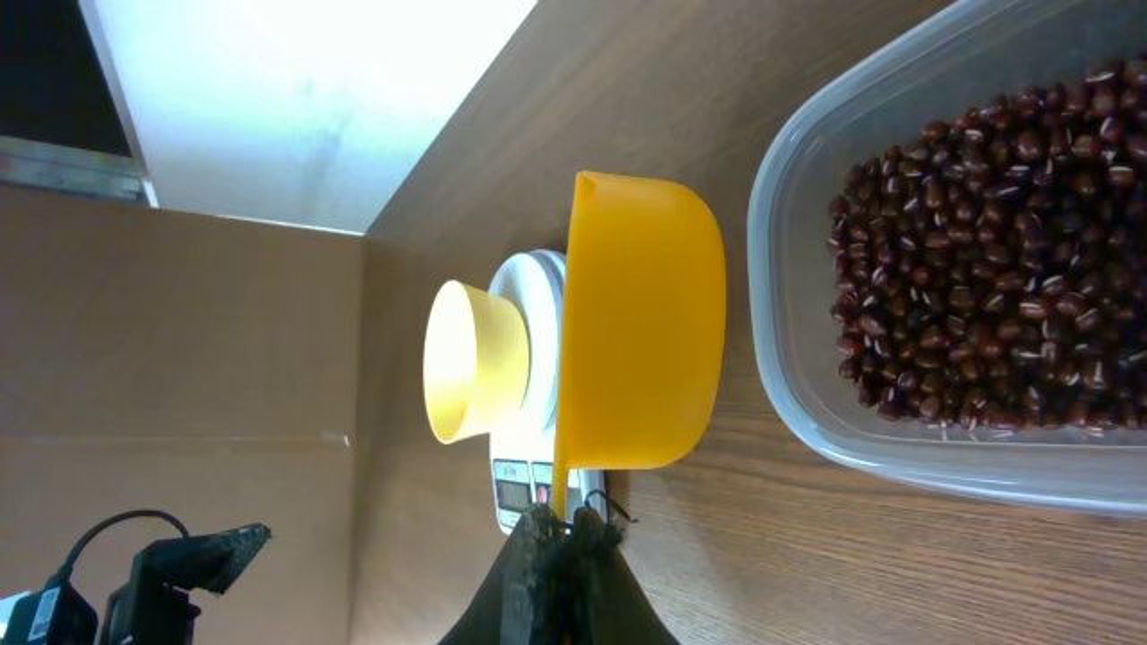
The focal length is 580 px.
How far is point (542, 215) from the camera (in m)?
0.50
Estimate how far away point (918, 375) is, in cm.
17.6
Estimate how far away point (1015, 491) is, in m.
0.13
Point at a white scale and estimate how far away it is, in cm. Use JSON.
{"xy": [527, 283], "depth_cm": 42.4}
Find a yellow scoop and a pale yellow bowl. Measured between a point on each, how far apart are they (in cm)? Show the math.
Yellow scoop: at (642, 325), depth ≈ 10.1 cm
Pale yellow bowl: at (479, 375), depth ≈ 38.0 cm
Offset in the image plane ≈ 7.9 cm
Depth offset = 38.0 - 10.1 = 27.9 cm
Distance = √(offset in the image plane² + depth offset²) = √(7.9² + 27.9²) = 29.0 cm
